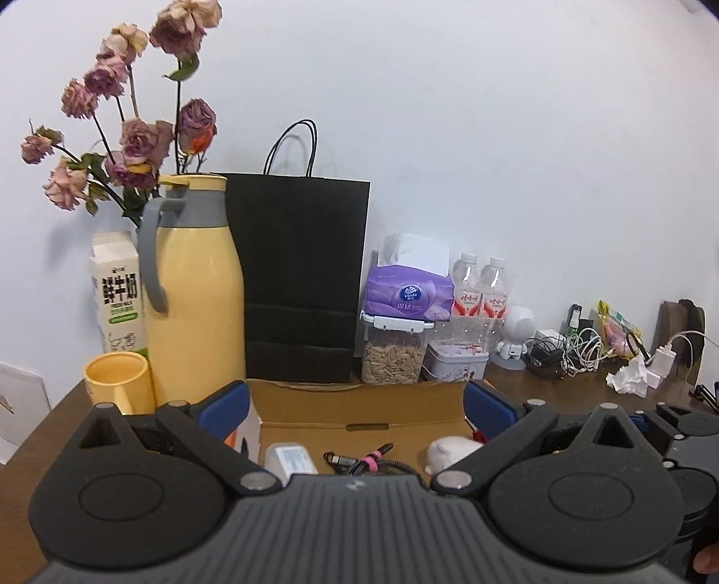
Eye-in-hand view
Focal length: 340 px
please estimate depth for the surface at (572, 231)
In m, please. Looks like 0.671 metres.
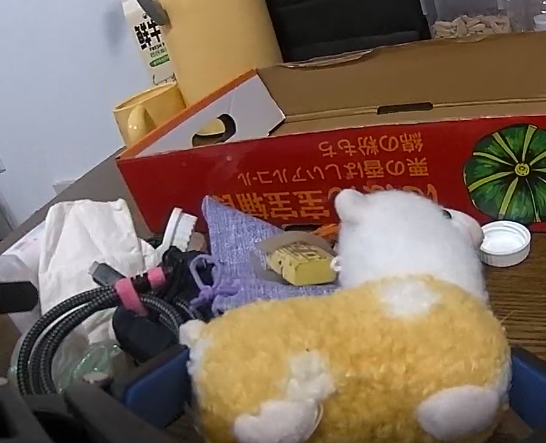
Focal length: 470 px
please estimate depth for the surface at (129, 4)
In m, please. Looks like 0.646 metres.
